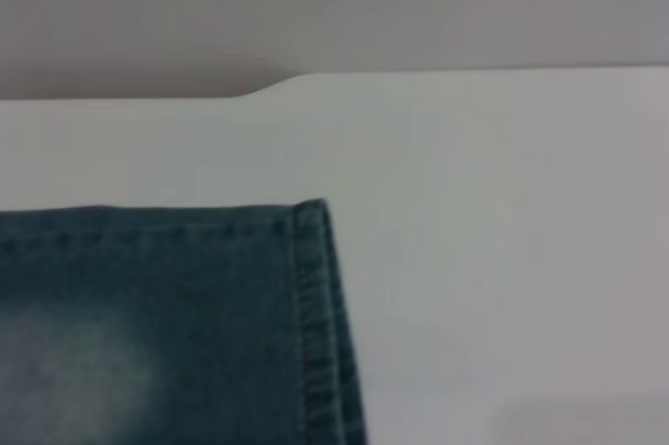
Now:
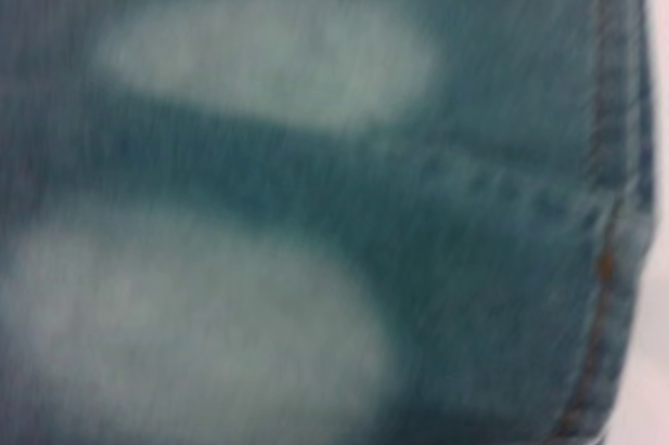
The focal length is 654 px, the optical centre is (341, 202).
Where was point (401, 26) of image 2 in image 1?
[122, 335]
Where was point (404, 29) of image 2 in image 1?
[125, 338]
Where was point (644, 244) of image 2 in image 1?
out of view
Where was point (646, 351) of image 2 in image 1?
out of view
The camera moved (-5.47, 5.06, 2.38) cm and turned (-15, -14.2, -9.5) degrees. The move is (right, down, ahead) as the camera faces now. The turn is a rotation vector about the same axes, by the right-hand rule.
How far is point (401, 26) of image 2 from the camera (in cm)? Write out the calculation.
Match in image 1: (122, 335)
Lens distortion: small
With the camera's turn undone = (122, 335) rotated by (15, 14.2, 9.5) degrees = (290, 137)
Shift in x = 290 - 401 = -111 px
Pixels from centre = 290 - 341 = -51 px
Depth = (focal length · move right - pixels from centre · move ahead) / shift = (654 · (-5.47) - (-51) · 2.38) / (-111) = (-3577.38 - (-121.38)) / (-111) = -3456 / (-111) = 31.1 cm
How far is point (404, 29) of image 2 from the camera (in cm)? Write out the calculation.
Match in image 1: (125, 338)
Lens distortion: small
With the camera's turn undone = (125, 338) rotated by (15, 14.2, 9.5) degrees = (292, 140)
Shift in x = 292 - 404 = -112 px
Pixels from centre = 292 - 341 = -49 px
Depth = (focal length · move right - pixels from centre · move ahead) / shift = (654 · (-5.47) - (-49) · 2.38) / (-112) = (-3577.38 - (-116.62)) / (-112) = -3460.76 / (-112) = 30.9 cm
